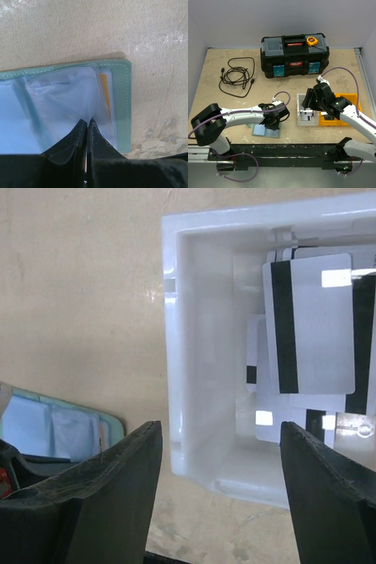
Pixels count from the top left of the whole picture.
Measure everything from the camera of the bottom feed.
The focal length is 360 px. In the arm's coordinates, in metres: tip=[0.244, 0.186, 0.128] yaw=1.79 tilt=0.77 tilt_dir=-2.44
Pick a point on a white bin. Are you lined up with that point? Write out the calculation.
White bin: pixel (197, 222)
Where the gripper would land if it went straight down: (284, 387)
Offset right in the image ≈ -0.026 m
Offset up in the image ≈ 0.092 m
Image right, in the arm's axes = (cos(yaw), sin(yaw)) = (cos(1.79), sin(1.79)) = (-0.217, 0.976)
Image up, in the arm's axes = (-sin(yaw), cos(yaw)) = (-0.976, -0.217)
Move = offset right × image right + offset up × image up = -0.026 × (-0.217, 0.976) + 0.092 × (-0.976, -0.217) = (-0.084, -0.045) m
New position = tip + move = (0.244, 0.186) + (-0.084, -0.045) = (0.160, 0.141) m
Distance to move = √((-0.084)² + (-0.045)²) = 0.095 m
Lined up (within 0.02 m)? 0.095 ≥ 0.02, so no
